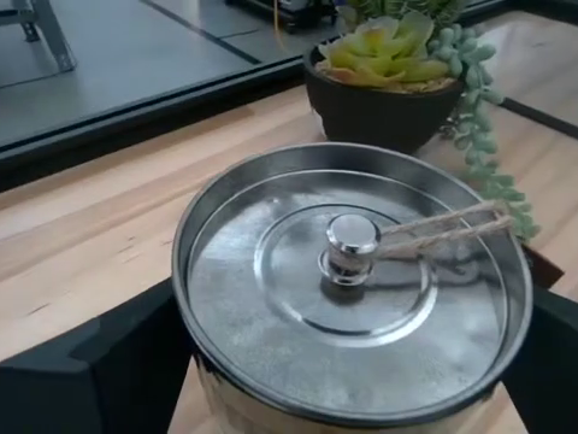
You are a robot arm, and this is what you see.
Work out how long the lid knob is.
1.6 cm.
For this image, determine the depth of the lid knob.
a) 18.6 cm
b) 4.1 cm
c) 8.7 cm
c
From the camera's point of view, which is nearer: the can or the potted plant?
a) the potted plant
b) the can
b
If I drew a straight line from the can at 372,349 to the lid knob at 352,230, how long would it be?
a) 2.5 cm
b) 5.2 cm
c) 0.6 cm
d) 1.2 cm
a
